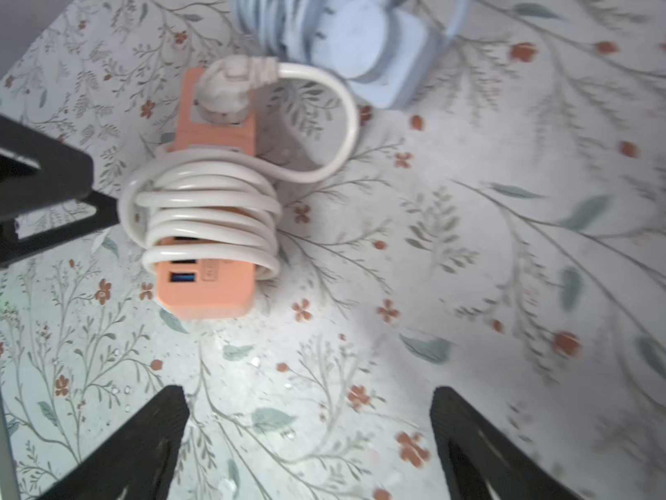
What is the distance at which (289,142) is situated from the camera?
21.3 centimetres

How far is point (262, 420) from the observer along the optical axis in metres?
0.177

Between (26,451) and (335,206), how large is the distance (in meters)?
0.312

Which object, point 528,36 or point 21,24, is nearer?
point 528,36

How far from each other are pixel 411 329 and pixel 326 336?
5.2 cm

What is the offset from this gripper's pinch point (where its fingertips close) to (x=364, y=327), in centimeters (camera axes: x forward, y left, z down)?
(8.0, -2.7, -0.4)

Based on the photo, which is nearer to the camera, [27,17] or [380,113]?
[380,113]

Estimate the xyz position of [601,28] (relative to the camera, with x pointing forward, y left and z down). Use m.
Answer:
(0.182, -0.161, -0.125)

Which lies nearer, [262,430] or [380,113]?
[262,430]

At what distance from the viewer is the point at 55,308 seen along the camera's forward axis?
0.231 metres

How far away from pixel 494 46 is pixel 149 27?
0.329 meters

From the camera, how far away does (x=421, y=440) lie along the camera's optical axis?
0.159 metres

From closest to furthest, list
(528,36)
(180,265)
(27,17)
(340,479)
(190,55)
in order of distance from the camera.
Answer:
1. (180,265)
2. (340,479)
3. (528,36)
4. (190,55)
5. (27,17)

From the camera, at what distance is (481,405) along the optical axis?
0.157 metres

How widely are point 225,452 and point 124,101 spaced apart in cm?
31.2

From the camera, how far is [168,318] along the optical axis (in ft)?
0.674

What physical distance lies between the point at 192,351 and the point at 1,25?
0.530m

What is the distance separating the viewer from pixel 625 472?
142 mm

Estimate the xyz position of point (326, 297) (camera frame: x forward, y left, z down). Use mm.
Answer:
(184, 5, 29)

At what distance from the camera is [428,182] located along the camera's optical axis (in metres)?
0.185

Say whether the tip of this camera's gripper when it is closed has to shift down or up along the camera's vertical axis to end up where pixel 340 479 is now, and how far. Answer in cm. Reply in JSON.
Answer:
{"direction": "down", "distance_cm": 7.3}

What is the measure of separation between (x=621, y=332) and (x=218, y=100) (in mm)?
250

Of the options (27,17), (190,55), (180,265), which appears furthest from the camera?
(27,17)

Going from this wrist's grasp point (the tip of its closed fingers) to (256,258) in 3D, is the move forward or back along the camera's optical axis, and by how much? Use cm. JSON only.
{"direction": "forward", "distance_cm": 5.3}

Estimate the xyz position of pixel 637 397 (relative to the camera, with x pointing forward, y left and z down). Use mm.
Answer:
(146, -142, 65)

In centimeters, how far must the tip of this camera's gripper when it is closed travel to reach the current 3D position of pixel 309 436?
9.3

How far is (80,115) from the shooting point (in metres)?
0.274
